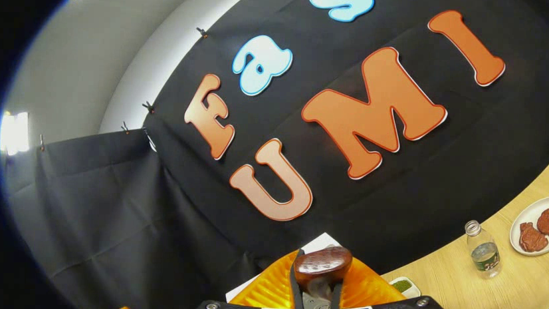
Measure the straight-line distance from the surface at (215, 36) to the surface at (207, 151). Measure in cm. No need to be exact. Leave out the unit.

57

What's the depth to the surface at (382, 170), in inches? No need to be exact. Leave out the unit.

22

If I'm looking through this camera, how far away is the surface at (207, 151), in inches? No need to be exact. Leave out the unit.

34

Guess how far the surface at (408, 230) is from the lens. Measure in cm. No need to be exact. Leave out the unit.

56

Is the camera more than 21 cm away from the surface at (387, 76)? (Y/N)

Y.

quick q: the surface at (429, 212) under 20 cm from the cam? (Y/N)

N.

